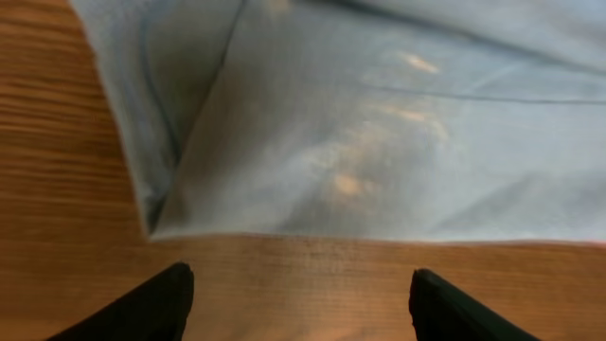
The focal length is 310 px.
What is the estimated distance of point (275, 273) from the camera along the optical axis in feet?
0.468

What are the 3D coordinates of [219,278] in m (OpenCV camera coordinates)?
(-0.039, 0.050, 0.142)

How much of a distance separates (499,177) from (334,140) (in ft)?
0.250

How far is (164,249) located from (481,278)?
15.3cm

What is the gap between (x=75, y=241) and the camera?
130 mm

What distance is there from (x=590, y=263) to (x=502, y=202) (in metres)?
0.066

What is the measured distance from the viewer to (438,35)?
114 millimetres

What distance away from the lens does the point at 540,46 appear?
11.8cm

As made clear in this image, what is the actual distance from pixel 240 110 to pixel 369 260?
0.292ft

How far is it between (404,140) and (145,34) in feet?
0.343

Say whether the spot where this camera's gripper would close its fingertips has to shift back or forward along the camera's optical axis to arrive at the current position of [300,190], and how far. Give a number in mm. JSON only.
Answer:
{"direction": "forward", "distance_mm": 35}

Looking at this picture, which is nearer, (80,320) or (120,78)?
(120,78)

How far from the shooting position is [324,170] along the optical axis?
12.8 centimetres

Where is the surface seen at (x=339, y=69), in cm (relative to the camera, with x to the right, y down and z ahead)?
(1.3, -3.8, 11.5)

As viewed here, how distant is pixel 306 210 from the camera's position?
0.133 m

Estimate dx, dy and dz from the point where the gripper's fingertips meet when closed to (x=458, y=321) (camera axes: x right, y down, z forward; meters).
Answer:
(0.035, 0.000, -0.027)

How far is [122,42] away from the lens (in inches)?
4.19

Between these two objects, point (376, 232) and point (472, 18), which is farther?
point (376, 232)

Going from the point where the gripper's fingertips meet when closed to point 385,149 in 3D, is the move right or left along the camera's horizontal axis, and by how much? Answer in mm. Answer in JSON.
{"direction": "right", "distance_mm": 35}

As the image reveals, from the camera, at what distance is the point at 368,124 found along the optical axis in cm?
12.3

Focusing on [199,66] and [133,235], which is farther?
[133,235]

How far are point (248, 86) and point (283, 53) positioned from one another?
0.058 feet

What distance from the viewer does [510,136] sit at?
0.129 meters

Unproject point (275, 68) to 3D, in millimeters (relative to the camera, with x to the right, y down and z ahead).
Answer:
(-11, -38, 113)

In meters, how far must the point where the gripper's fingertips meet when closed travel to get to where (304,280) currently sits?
0.053
